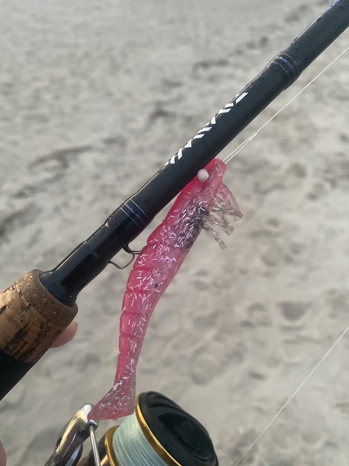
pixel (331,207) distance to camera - 26.7 centimeters
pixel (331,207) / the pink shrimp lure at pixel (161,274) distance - 10.9 centimeters
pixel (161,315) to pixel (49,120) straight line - 11.7 centimeters
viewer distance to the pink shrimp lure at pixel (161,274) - 19.7 centimeters
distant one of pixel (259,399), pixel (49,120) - pixel (49,120)
